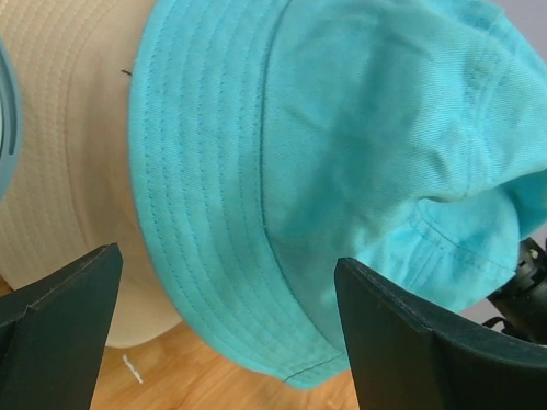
In the camera's image, would moving the cream hat @ (70,15) straight to the left head it toward the teal hat @ (379,123)?
Answer:
No
Sideways bump of the teal hat @ (379,123) with the gripper: trailing edge is left or right, camera view?
Answer:
Left
To drag the cream hat @ (70,15) toward the centre of the photo, which way should it be pulled, left or right?
Answer:
Right
If this photo were rotated 180 degrees, which would then sit nearer the bottom edge, the teal hat @ (379,123) or the cream hat @ (70,15)?
Answer:
The cream hat
